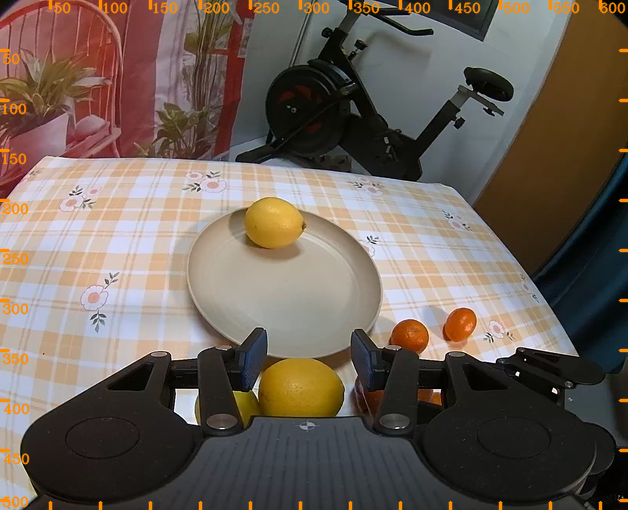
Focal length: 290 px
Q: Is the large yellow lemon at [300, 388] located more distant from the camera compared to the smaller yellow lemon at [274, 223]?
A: nope
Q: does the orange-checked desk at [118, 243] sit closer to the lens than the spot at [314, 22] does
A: yep
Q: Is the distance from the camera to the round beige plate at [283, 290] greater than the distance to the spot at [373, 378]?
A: yep
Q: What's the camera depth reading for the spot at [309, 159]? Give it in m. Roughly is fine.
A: about 1.48 meters
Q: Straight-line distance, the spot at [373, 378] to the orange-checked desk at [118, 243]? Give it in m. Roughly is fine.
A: about 0.31 meters
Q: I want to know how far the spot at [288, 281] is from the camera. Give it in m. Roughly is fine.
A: about 0.31 meters
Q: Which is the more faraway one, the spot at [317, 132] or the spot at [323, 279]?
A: the spot at [317, 132]
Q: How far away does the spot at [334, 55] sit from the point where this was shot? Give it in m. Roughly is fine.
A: about 1.05 meters
